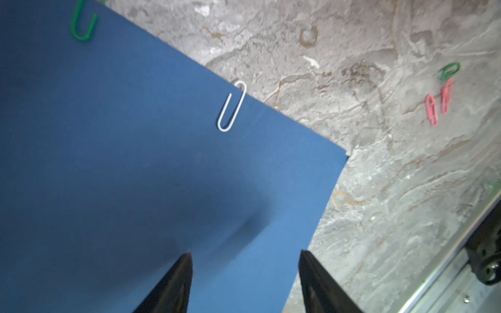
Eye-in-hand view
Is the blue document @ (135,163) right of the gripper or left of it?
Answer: left
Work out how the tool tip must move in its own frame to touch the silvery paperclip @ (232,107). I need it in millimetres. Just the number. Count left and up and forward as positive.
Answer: [8, 68, 38]
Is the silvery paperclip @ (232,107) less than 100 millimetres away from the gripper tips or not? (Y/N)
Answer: Y
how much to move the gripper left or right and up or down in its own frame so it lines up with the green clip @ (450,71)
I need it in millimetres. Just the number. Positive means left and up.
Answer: [-173, 84]
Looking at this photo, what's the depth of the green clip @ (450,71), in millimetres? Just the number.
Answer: 148
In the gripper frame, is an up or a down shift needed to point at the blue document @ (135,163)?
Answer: up
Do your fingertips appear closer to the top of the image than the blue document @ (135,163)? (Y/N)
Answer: N
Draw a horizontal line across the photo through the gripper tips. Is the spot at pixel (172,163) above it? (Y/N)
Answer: Y
